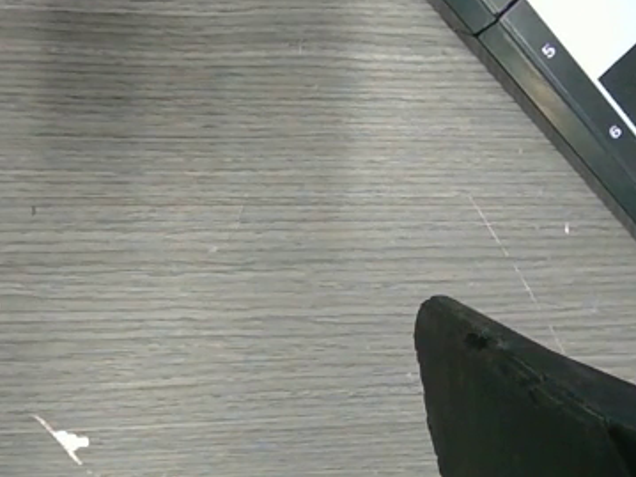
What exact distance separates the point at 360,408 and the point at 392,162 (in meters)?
0.085

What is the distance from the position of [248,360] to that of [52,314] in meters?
0.062

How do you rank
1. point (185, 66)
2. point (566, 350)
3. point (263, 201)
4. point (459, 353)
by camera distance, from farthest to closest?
point (566, 350)
point (263, 201)
point (185, 66)
point (459, 353)

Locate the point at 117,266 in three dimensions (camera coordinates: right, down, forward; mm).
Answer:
(-57, 8, 213)

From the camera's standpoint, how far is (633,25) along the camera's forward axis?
204 millimetres

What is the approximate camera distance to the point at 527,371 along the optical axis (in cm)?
10.6

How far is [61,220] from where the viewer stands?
0.203m

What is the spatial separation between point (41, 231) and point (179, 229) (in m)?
0.038

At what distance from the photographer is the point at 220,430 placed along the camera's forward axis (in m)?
0.246

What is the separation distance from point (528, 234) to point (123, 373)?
0.130 metres

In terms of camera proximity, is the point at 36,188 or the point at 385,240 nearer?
the point at 36,188

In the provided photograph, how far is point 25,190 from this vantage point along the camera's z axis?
197 mm

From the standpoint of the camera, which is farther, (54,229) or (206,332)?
(206,332)

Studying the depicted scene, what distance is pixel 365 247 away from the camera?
23.1 cm

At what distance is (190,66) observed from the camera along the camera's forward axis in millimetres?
195

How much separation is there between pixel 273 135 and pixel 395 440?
0.117m

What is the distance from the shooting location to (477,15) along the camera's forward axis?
19.3cm

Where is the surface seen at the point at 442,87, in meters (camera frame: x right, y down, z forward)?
(0.033, -0.041, 0.216)

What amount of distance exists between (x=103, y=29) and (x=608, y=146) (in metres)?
0.137

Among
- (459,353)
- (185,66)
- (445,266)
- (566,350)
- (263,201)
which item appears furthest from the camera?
(566,350)

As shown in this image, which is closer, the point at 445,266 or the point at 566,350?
the point at 445,266

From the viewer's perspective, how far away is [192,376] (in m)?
0.235

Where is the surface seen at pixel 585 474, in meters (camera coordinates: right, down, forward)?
(0.029, 0.026, 0.090)
